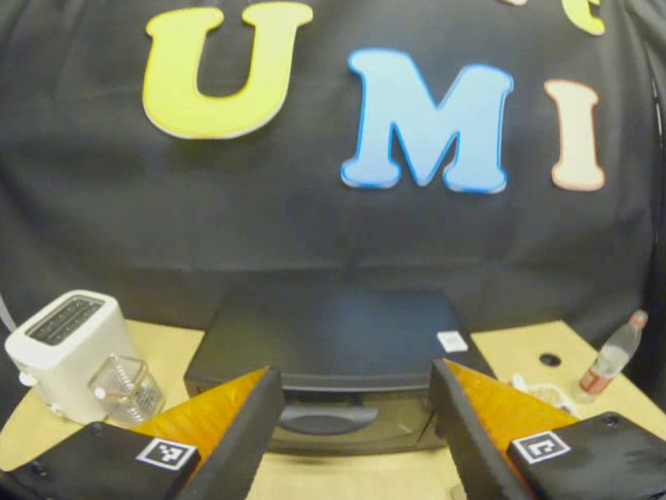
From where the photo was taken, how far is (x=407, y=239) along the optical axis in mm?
643

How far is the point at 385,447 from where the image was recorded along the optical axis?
37.0cm

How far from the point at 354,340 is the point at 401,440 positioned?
0.178 meters

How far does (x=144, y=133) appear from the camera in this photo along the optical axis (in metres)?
0.517

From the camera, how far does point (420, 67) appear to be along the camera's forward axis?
1.734 feet

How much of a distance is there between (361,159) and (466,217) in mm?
254

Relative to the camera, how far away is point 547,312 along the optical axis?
73.0 cm

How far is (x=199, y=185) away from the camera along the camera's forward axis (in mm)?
566

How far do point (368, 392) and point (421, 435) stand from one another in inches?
5.97

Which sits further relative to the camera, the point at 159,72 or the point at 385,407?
the point at 159,72

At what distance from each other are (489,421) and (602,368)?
52.6 centimetres

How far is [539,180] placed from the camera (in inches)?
24.04

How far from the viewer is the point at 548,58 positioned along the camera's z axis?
1.699ft

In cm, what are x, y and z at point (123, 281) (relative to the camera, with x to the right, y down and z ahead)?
(-45.9, 8.8, 61.6)

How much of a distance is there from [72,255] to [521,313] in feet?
3.610

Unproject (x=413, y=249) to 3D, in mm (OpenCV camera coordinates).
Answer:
(163, 0, 652)

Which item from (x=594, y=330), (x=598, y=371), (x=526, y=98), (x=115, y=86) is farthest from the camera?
(x=594, y=330)

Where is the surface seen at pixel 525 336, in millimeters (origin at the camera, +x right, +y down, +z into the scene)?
(437, 237, 640)

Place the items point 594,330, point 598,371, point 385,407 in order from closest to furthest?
point 385,407, point 598,371, point 594,330

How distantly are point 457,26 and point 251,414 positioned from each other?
760 mm

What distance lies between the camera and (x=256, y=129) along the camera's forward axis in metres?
0.544

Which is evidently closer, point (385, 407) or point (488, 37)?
point (385, 407)

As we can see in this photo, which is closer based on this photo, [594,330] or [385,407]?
[385,407]
